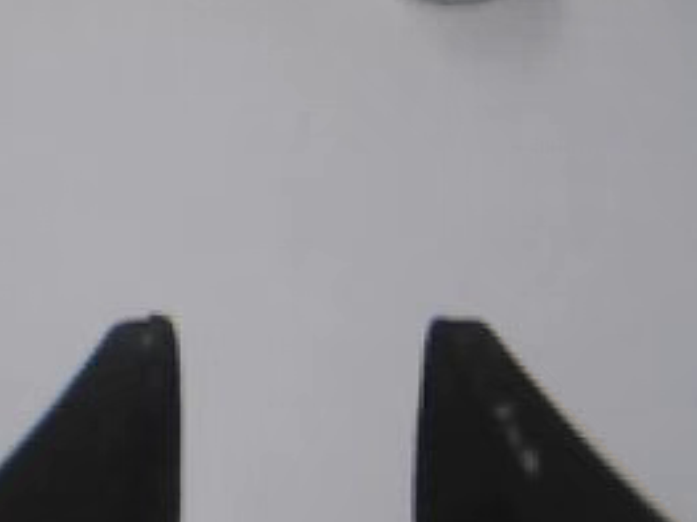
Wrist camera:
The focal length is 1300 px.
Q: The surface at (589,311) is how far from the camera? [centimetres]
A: 40.5 centimetres
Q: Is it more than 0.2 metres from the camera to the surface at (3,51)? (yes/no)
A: yes
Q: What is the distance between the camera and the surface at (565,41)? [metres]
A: 0.464 metres
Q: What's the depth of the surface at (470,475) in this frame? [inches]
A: 3.9 inches
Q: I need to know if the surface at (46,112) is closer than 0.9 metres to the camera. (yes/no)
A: yes
